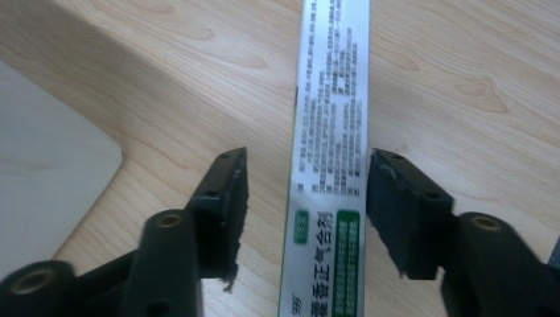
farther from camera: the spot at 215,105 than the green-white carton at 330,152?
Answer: yes
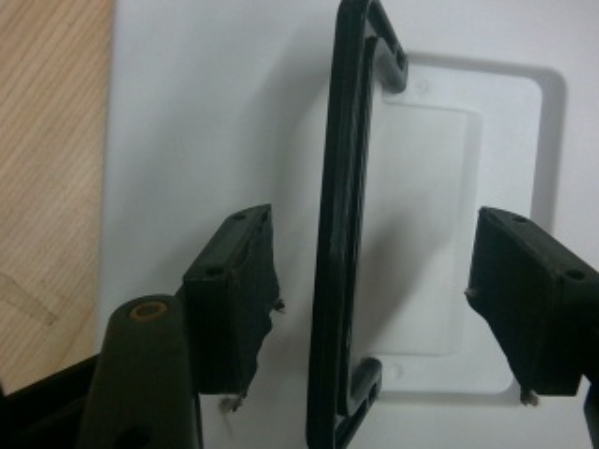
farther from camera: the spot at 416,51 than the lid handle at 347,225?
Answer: yes
